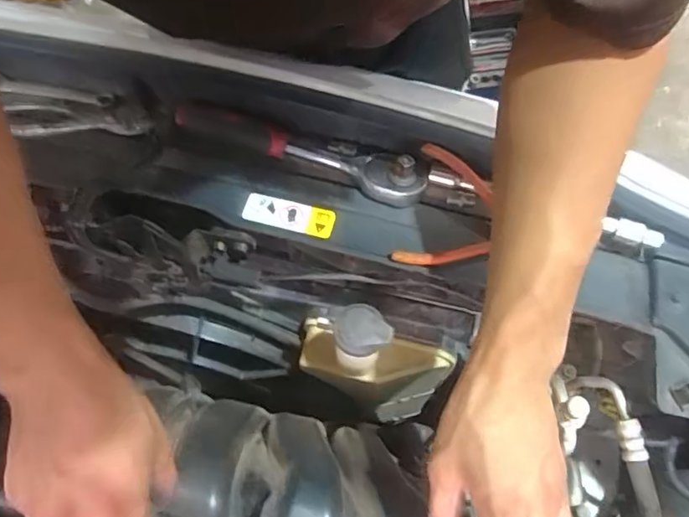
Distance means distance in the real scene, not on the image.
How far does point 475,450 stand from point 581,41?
0.25m

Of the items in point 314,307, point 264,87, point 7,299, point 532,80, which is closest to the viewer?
point 7,299

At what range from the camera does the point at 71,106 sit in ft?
1.73

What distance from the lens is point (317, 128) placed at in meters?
0.51

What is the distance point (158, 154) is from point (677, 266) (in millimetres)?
461

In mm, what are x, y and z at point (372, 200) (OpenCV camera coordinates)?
(26, -52, 500)

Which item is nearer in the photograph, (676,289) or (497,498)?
(497,498)

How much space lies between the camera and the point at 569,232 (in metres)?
0.35

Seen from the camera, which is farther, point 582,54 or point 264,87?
point 264,87

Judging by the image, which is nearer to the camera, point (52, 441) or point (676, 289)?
point (52, 441)

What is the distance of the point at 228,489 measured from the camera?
0.45 metres

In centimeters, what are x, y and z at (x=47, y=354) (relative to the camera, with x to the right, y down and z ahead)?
(-16.5, 5.3, 32.0)

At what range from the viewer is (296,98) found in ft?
1.67

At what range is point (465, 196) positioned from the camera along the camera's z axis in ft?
1.61

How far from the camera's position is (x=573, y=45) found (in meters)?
0.33

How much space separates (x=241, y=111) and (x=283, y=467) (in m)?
0.31

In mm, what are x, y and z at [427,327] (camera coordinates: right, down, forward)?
(83, 68, 557)

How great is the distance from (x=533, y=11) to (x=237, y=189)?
0.918 ft

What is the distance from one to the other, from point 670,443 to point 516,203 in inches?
14.12

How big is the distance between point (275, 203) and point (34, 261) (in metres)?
0.21

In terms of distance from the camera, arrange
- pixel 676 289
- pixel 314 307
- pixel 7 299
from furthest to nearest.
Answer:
pixel 314 307
pixel 676 289
pixel 7 299

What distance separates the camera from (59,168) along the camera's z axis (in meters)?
0.49

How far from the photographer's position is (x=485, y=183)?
1.551 ft
